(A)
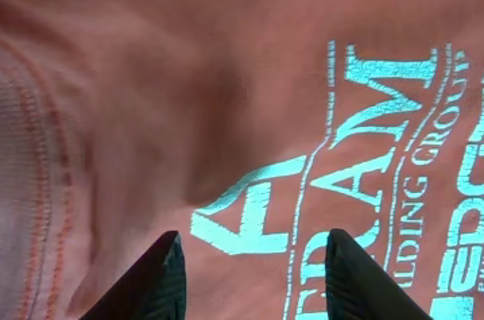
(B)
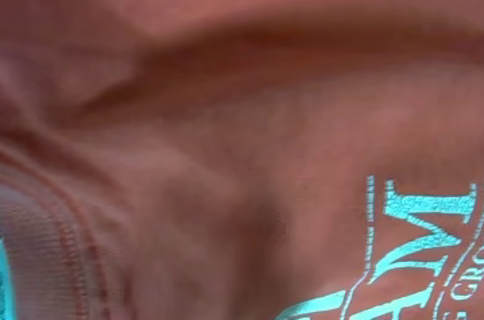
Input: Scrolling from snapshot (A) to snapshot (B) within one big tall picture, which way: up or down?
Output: up
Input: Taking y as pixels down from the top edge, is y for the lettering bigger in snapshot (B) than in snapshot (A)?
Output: yes
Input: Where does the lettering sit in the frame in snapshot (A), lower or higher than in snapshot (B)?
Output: higher
